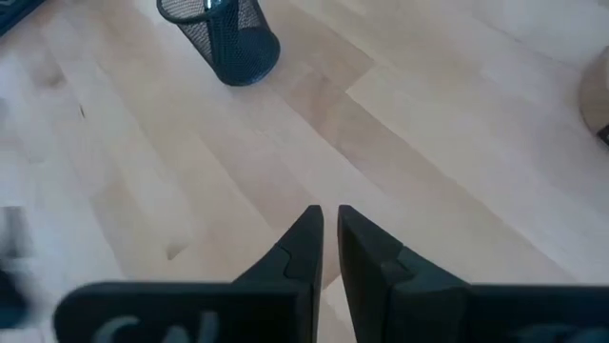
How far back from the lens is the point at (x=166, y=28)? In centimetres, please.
Roughly 43.0 cm.
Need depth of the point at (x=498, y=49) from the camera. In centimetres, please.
Roughly 29.2 cm.
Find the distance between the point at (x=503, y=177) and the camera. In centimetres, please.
Roughly 25.3 cm.
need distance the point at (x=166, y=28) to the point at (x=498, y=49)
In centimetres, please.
Roughly 41.1 cm.
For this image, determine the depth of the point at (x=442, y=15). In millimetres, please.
Roughly 319 mm.
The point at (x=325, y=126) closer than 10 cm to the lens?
No.
